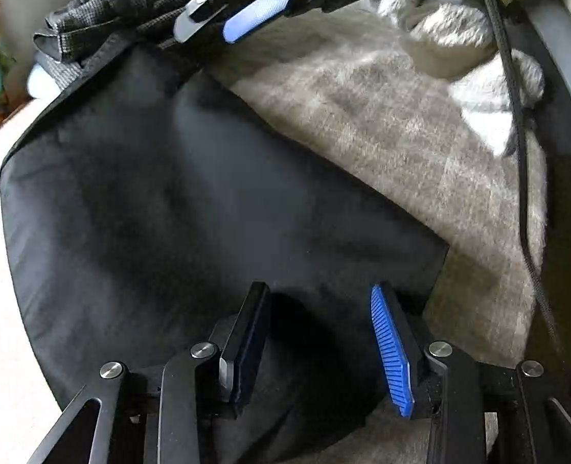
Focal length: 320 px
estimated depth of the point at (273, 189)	15.3cm
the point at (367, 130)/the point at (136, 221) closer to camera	the point at (136, 221)
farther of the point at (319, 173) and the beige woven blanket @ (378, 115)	the beige woven blanket @ (378, 115)
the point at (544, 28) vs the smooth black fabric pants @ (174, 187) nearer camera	the point at (544, 28)
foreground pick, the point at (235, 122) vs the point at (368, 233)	the point at (368, 233)
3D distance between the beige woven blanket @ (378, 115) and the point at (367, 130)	2.4cm
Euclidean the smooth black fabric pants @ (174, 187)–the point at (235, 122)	4.9cm
